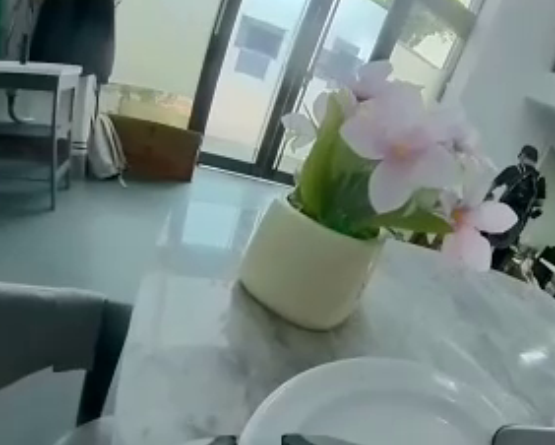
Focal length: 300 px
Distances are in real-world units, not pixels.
what is distance between the spot at pixel (496, 136) and the spot at pixel (278, 191)
Roughly 2.93 meters.

When you look at this picture and think about how far things are from the camera, which would you say is nearer, the spot at pixel (278, 191) or the spot at pixel (79, 117)?
The spot at pixel (79, 117).

Which one is more in the foreground, the spot at pixel (123, 125) or the spot at pixel (178, 73)?
The spot at pixel (123, 125).

Which is farther out, the spot at pixel (384, 188) or the spot at pixel (496, 136)?
The spot at pixel (496, 136).

